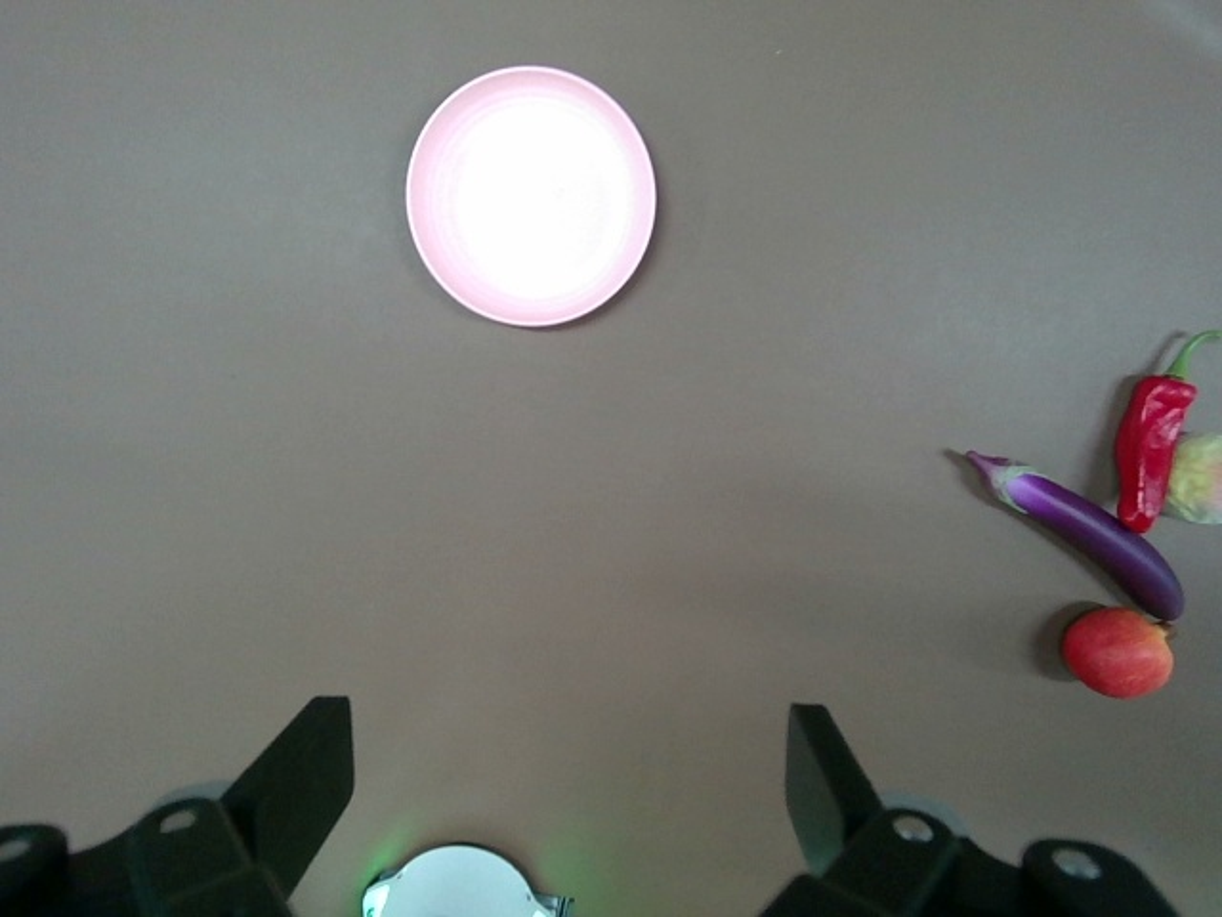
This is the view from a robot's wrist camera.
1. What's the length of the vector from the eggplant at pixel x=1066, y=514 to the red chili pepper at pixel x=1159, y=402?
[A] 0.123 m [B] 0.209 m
A
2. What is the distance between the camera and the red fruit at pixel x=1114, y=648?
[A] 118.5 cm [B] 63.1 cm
B
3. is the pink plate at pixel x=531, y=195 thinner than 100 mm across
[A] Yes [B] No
B
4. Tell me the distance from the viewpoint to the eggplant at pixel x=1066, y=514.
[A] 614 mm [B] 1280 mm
A
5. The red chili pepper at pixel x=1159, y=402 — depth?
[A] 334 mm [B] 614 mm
B
